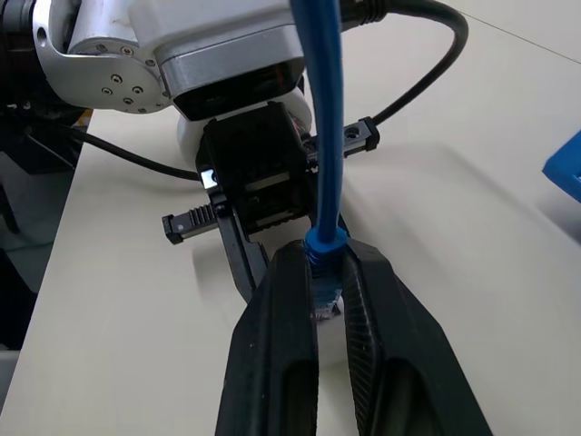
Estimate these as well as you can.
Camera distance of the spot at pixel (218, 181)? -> 138 mm
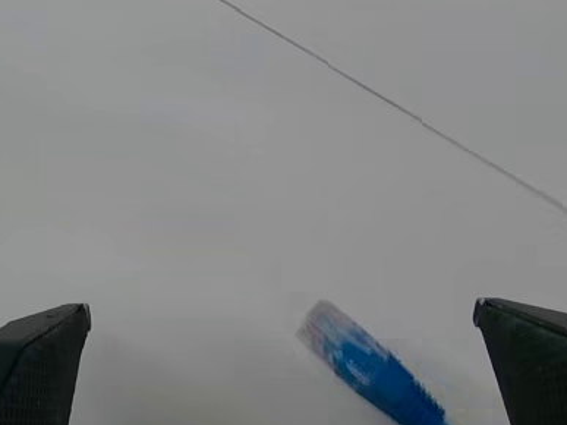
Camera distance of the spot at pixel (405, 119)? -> 218 mm
